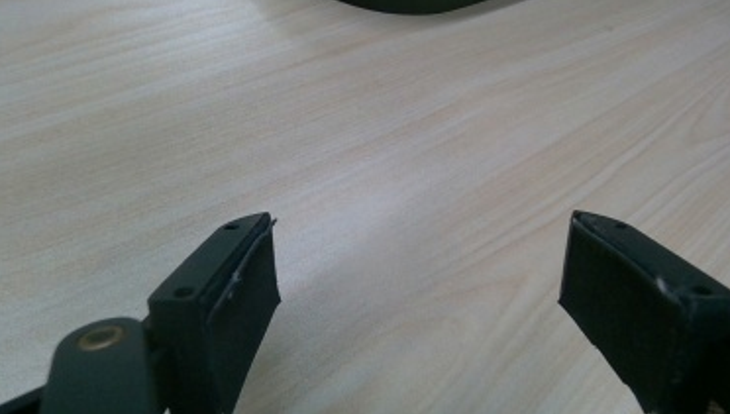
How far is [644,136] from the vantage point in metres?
0.207

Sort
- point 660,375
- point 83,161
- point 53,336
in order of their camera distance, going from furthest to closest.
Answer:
point 83,161 → point 53,336 → point 660,375

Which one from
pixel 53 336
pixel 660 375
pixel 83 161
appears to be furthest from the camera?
pixel 83 161

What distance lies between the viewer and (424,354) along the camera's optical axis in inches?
5.23

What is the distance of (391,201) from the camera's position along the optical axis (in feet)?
0.514

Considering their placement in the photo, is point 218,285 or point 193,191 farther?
point 193,191

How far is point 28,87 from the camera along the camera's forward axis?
14.6 centimetres

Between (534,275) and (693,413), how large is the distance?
8.7 centimetres

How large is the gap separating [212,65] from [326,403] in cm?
12.9

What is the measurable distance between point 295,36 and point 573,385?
17.2 centimetres

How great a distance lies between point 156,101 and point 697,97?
0.274 meters

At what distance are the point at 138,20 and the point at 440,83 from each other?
0.126 meters

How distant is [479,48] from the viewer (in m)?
0.209

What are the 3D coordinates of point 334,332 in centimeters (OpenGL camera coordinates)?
(-0.9, -3.8, -13.0)

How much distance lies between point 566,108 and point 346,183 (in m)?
0.120

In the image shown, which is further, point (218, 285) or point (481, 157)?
point (481, 157)

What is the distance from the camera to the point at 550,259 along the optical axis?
0.160 metres

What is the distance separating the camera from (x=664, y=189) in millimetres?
192

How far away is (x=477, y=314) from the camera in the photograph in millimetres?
143

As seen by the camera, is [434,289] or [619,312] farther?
[434,289]

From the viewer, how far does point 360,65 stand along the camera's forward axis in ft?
0.607

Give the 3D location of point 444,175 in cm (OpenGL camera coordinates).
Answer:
(3.1, 1.2, -16.7)

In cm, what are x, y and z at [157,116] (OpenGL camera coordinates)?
(-7.2, 3.2, -15.2)
